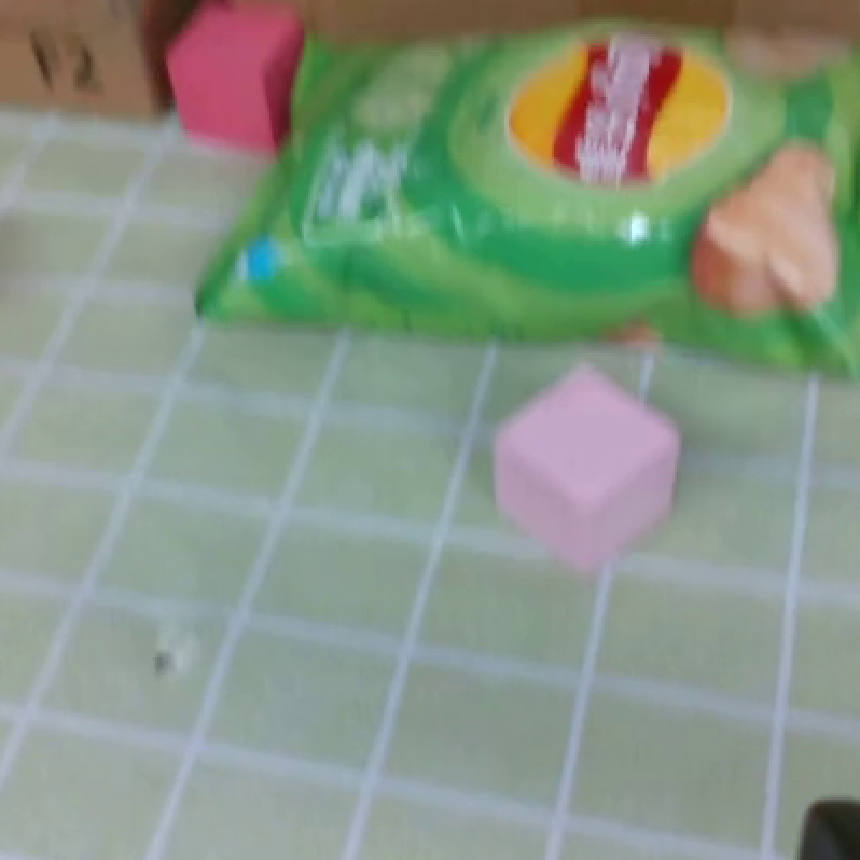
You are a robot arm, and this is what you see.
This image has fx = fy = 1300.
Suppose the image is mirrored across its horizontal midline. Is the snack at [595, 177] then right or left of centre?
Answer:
right
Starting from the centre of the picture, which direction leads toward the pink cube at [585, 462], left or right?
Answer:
right
